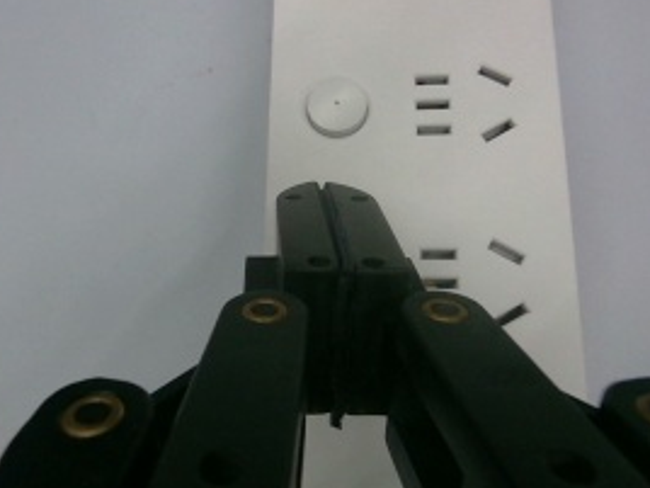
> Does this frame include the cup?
No
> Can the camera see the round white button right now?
Yes
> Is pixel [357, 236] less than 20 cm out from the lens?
Yes
